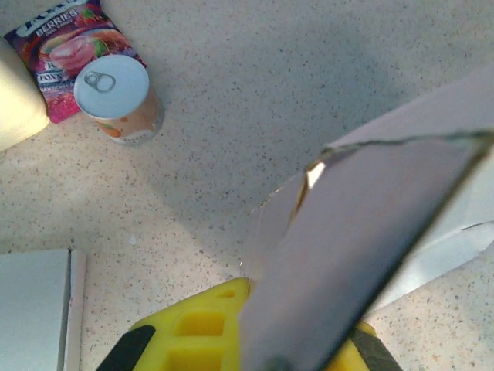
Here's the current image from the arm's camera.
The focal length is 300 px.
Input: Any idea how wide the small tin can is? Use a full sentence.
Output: The real width of the small tin can is roughly 0.066 m.
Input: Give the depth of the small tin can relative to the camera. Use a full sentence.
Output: The range from the camera to the small tin can is 0.299 m.
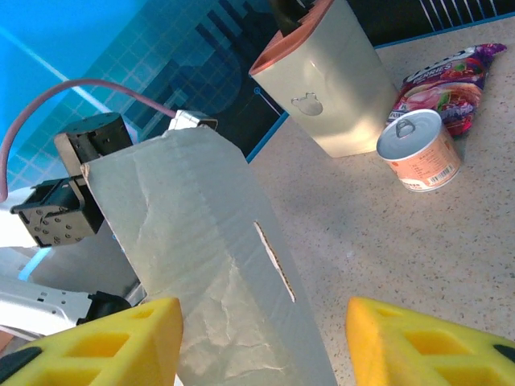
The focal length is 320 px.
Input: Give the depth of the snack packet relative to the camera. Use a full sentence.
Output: The range from the camera to the snack packet is 0.396 m.
